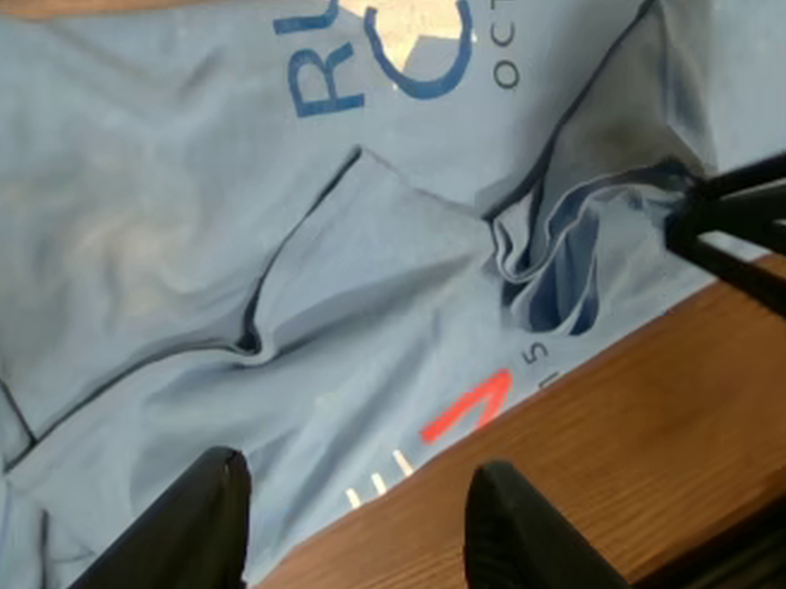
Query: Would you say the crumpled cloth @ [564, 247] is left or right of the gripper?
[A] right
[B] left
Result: A
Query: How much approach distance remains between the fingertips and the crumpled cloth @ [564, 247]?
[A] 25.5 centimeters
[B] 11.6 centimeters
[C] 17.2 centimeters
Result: A
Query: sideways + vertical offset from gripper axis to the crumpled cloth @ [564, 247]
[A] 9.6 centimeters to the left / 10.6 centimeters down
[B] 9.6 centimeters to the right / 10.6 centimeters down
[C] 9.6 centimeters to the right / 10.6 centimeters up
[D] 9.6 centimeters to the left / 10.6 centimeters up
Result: B
